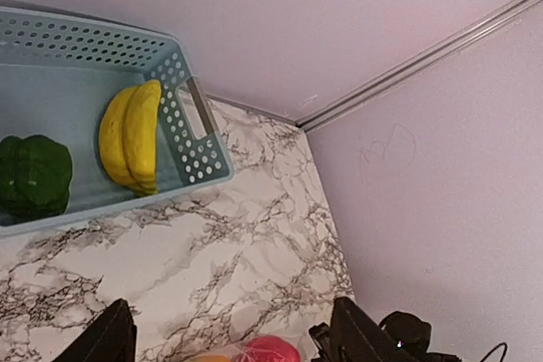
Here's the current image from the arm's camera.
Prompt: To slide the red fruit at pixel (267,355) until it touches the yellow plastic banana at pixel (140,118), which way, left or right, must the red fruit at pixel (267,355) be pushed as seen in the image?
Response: left

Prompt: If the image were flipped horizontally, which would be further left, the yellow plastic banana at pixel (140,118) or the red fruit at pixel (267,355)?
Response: the red fruit

